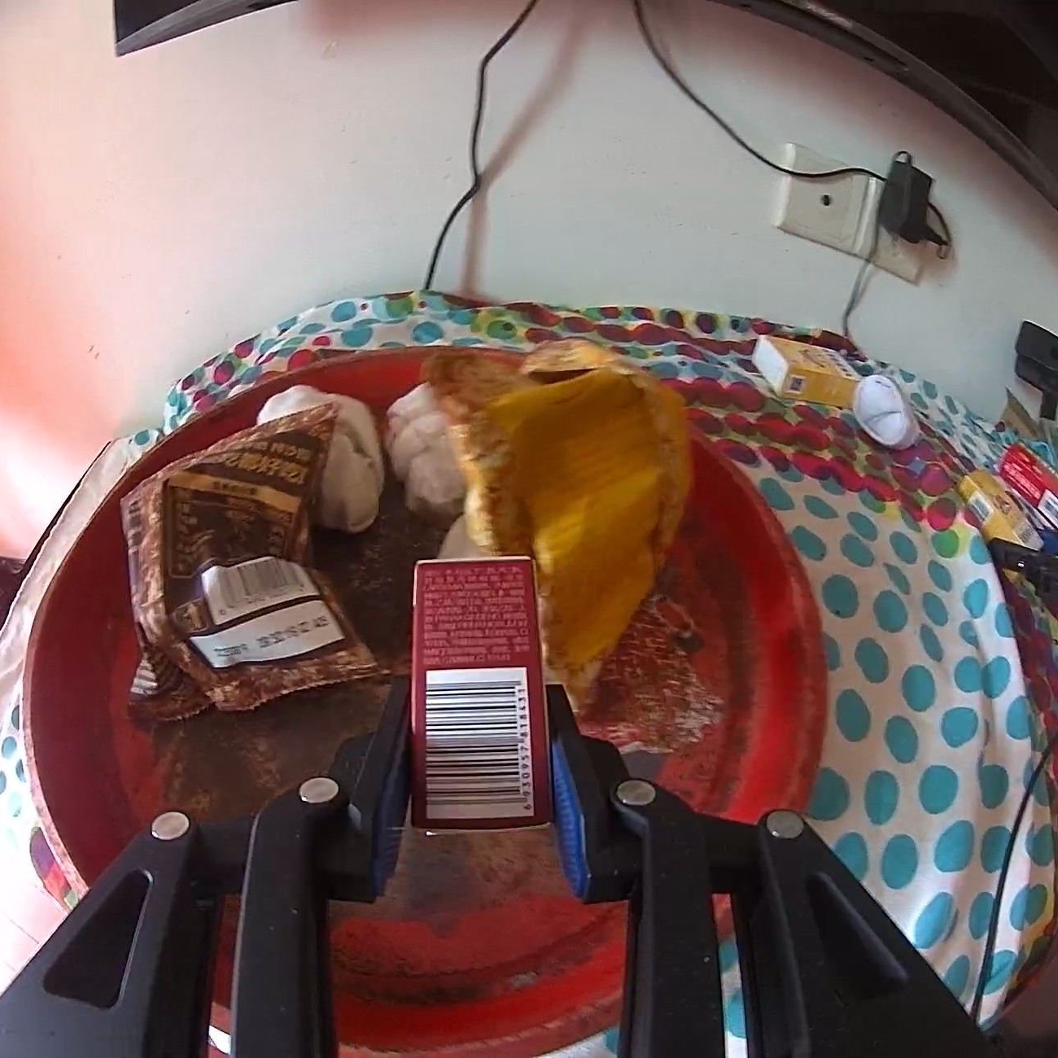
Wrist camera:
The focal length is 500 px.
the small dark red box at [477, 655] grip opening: 3 cm.
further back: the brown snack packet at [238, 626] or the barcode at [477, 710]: The brown snack packet.
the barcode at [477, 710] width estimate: 2 cm.
